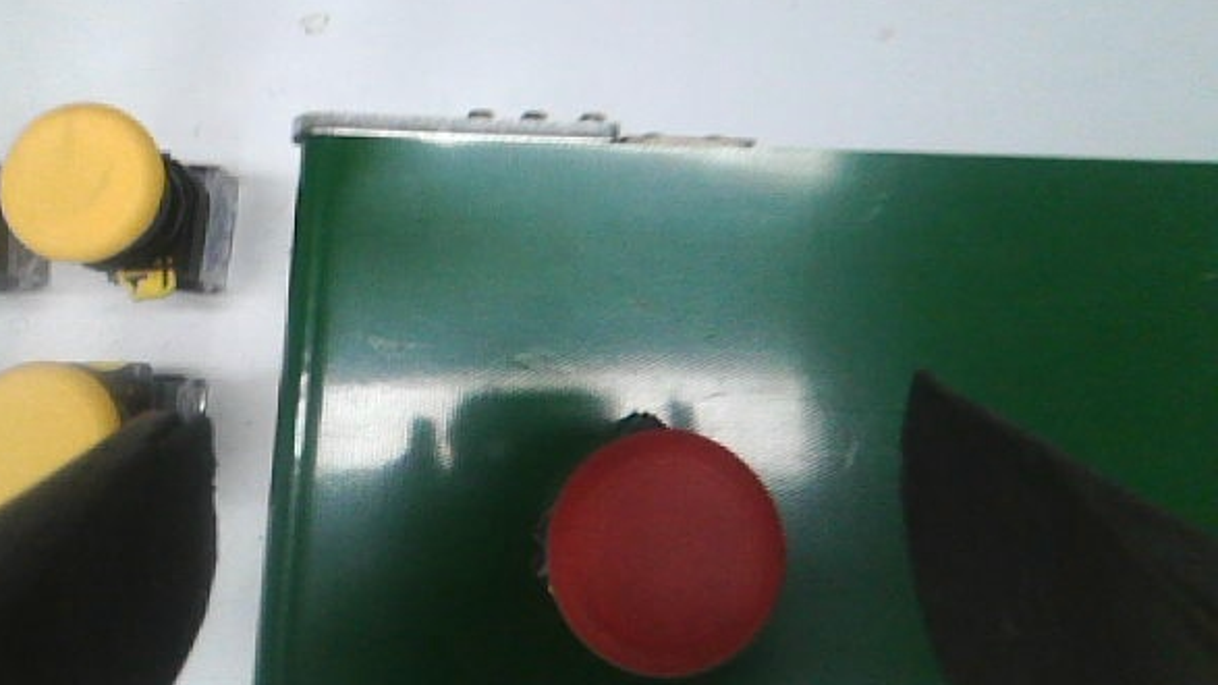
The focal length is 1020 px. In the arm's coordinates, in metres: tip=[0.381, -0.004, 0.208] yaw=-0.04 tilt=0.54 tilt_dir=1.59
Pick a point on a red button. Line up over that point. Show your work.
Red button: pixel (662, 551)
Spot straight below the gripper: (553, 512)
Offset right in the image ≈ 0.016 m
Offset up in the image ≈ -0.005 m
Image right, in the arm's axes = (cos(yaw), sin(yaw)) = (cos(-0.04), sin(-0.04)) = (0.999, -0.040)
Image up, in the arm's axes = (-sin(yaw), cos(yaw)) = (0.040, 0.999)
Move = offset right × image right + offset up × image up = 0.016 × (0.999, -0.040) + (-0.005) × (0.040, 0.999) = (0.016, -0.006) m
Target = tip + move = (0.381, -0.004) + (0.016, -0.006) = (0.397, -0.010) m
Distance to move = √(0.016² + (-0.006)²) = 0.017 m
Lined up before the move (within 0.02 m)? 0.017 < 0.02, so yes
